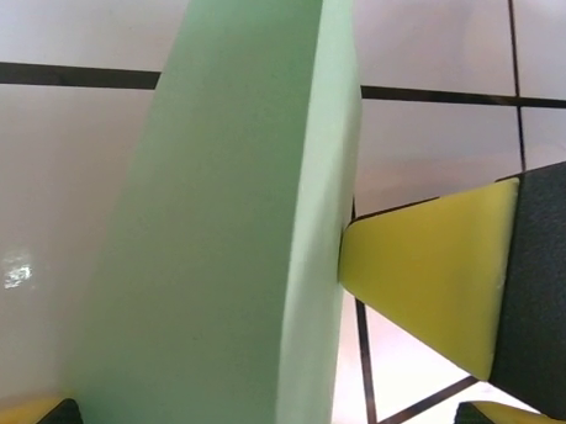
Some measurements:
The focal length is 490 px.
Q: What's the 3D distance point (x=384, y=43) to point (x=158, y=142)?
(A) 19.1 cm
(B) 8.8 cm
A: B
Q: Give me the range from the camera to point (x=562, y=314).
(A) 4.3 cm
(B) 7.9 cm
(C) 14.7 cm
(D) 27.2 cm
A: B
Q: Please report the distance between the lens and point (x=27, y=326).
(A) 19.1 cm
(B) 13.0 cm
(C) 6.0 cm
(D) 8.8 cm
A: D
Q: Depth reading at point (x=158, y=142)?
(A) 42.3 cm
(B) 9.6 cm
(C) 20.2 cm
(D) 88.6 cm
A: B
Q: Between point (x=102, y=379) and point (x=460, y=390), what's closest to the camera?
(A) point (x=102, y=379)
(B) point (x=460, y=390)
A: A
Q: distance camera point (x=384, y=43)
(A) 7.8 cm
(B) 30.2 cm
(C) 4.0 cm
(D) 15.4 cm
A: D
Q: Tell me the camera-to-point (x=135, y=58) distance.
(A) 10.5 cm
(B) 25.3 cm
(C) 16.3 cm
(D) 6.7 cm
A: A
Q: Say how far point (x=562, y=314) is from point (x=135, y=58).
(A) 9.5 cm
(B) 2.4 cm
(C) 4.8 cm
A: A
